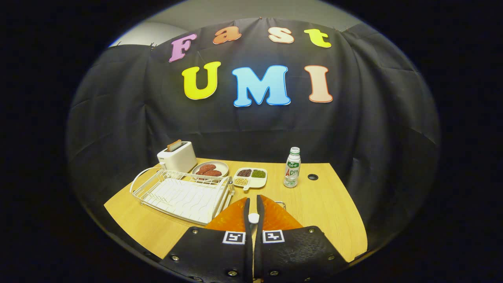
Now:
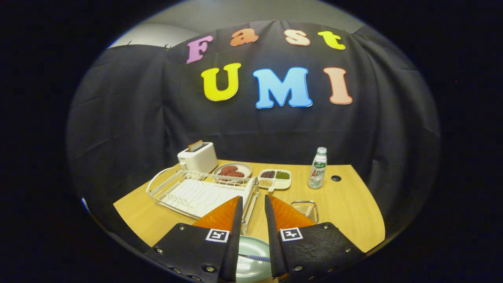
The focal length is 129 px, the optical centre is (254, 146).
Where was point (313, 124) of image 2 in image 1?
[291, 122]
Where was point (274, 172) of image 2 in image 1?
[250, 170]
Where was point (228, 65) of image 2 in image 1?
[208, 64]
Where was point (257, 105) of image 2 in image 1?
[235, 103]
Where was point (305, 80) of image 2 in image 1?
[284, 78]
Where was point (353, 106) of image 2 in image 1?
[333, 104]
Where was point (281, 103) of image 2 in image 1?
[259, 102]
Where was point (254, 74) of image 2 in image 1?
[234, 72]
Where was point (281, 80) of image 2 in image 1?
[260, 78]
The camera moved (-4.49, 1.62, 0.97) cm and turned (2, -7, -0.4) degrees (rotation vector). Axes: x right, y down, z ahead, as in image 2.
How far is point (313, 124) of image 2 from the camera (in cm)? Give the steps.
Match in image 1: (291, 122)
Lens distortion: too large to triangulate
Estimated depth ~ 73.0 cm
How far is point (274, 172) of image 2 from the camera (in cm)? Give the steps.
Match in image 1: (250, 170)
Lens distortion: small
Without the rotation = (250, 170) rotated by (-2, 7, 0.4) degrees = (266, 175)
Shift in x = 266 - 274 = -8 px, too small to triangulate
Estimated depth ~ 64.1 cm
